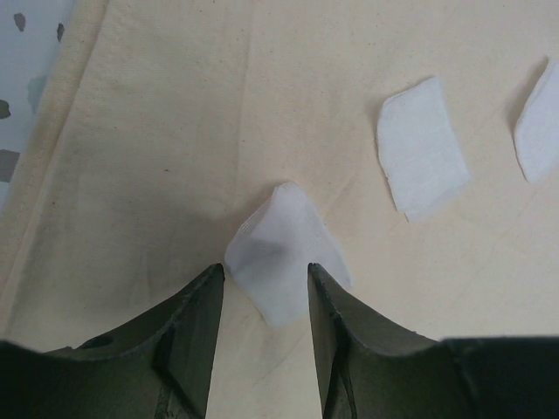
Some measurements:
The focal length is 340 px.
Say the depth of pixel column 233, row 328. I need it in centimeters. Round it. Number only.

17

At what distance from the camera does pixel column 226, row 215 appear in centimeters? Round it. Number only.

15

Camera-to-pixel column 141, row 147 range in centimeters? Round it. Number only.

13

Which object has the greater depth, pixel column 207, row 327 or pixel column 343, row 230?

pixel column 343, row 230

how far pixel column 207, row 327 from pixel column 286, row 38
I need it in centimeters. Round it. Number only.

12

In terms of depth, which comes first from the camera: pixel column 370, row 276 or pixel column 286, row 38?

pixel column 286, row 38

From pixel column 343, row 230, how far is pixel column 370, row 276 in centimeters? Round it. Number only.

4

